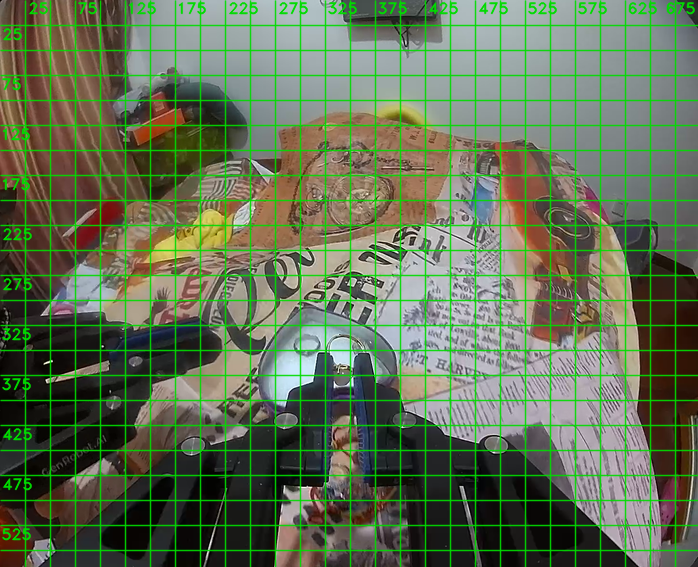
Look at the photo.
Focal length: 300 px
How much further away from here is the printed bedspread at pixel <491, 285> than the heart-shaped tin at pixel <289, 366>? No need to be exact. 3 in
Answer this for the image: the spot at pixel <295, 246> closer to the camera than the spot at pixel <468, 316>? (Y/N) N
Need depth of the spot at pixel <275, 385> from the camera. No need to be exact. 8 in
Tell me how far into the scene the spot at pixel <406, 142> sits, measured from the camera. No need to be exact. 25 in
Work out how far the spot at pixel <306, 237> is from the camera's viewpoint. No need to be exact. 21 in
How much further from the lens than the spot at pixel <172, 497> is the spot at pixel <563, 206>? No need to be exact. 17 in
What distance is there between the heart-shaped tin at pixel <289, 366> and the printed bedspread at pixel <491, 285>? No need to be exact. 9 in
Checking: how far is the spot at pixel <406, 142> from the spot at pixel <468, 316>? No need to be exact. 21 in
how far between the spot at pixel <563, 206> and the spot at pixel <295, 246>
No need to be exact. 22 in
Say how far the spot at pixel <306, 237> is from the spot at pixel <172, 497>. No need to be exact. 20 in
